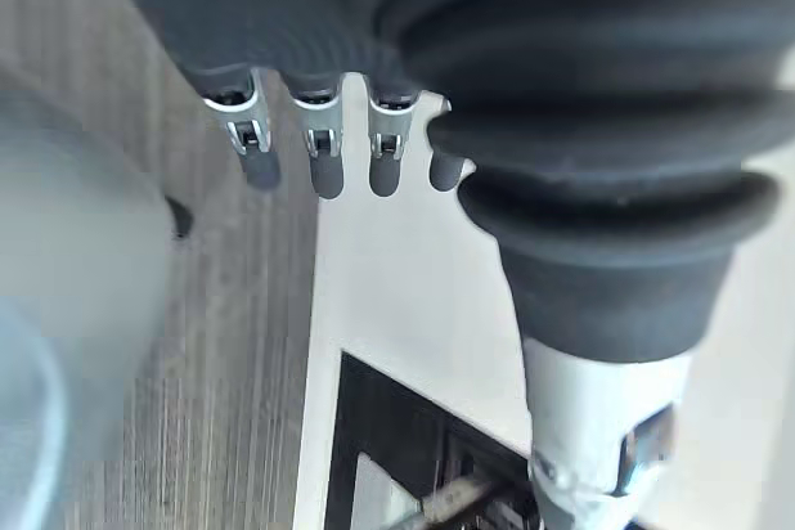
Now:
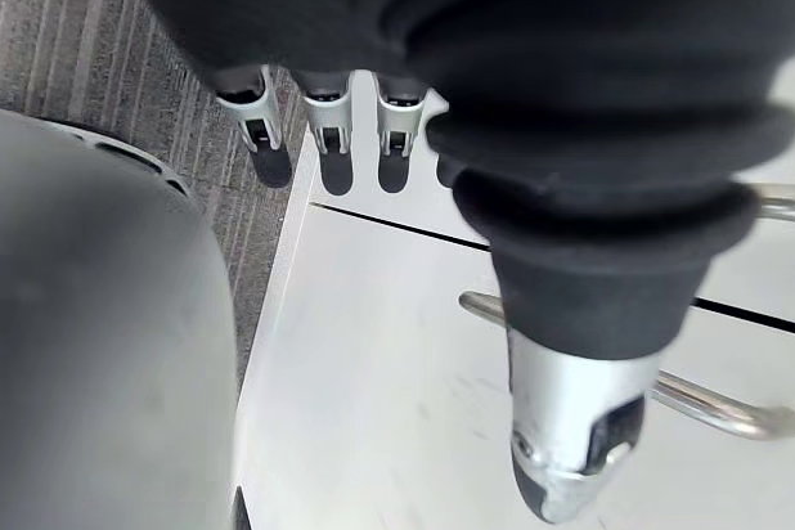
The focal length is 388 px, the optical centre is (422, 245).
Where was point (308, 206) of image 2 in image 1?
hidden
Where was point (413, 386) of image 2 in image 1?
hidden
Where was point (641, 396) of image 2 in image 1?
on the gripper
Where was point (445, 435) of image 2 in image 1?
hidden
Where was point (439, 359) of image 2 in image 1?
hidden
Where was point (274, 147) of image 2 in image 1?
on the gripper
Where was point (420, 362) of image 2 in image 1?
hidden
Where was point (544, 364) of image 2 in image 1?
on the gripper
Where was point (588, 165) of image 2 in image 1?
on the gripper
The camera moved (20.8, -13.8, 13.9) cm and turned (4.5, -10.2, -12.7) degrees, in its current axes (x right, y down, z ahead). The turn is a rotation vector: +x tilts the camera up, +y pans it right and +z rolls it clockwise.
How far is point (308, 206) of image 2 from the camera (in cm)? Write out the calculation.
Match in image 1: hidden, so can't triangulate
Depth ≈ 61.2 cm
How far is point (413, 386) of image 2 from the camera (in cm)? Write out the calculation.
Match in image 1: hidden, so can't triangulate
Depth ≈ 29.0 cm
